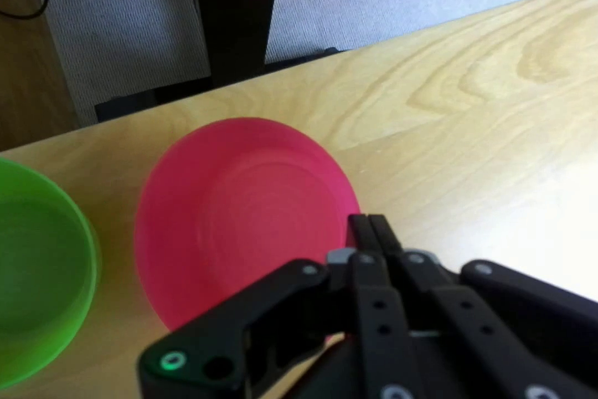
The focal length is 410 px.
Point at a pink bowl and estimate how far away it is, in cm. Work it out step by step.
Position in the image: (247, 205)
Edges: (135, 252), (333, 161)
Apparent size = sqrt((333 - 135)^2 + (252 - 161)^2) = 218 px
Physical size ≈ 9.8 cm
Distance from the camera = focal length * physical size / apparent size = 410 * 9.8 / 218 = 18.4 cm
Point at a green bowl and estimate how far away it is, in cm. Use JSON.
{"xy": [15, 248], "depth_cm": 24.9}
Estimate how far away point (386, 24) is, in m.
1.091
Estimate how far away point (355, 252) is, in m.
0.131
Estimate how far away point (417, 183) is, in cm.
28.4
